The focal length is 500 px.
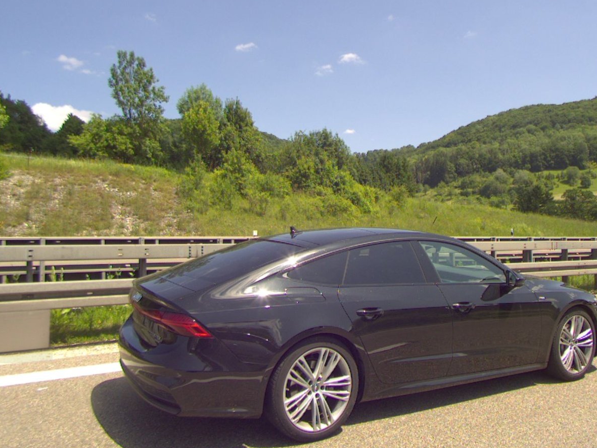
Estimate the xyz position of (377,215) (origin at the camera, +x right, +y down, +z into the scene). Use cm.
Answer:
(613, -63, 3865)

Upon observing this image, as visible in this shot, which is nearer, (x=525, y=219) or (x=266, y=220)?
(x=266, y=220)

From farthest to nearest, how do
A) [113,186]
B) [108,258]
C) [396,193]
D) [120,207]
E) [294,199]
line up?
[396,193] → [294,199] → [113,186] → [120,207] → [108,258]

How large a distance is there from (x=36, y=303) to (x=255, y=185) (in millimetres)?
32432

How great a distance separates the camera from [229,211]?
3331 centimetres

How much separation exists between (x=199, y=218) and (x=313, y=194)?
9.74 meters

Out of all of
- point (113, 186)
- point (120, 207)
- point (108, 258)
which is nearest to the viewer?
point (108, 258)

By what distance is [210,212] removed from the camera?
32133 millimetres

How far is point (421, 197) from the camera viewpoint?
140 feet

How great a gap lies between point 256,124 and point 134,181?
2319cm

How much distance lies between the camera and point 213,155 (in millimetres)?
53537

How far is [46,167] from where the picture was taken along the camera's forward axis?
3310 centimetres

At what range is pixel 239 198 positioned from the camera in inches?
1403

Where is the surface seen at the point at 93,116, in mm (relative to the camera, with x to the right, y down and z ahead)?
(-21514, -10894, 52617)

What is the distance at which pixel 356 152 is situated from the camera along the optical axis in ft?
248

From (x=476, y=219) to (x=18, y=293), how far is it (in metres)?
41.4

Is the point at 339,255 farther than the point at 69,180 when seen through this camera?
No

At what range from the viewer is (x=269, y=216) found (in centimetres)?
3397

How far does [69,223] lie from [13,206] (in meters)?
3.05

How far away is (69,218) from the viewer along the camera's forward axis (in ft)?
90.0

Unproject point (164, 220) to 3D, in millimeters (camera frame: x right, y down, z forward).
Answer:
(-8043, -228, 30083)

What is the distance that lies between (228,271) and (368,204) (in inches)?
1453

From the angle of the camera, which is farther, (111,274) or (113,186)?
(113,186)
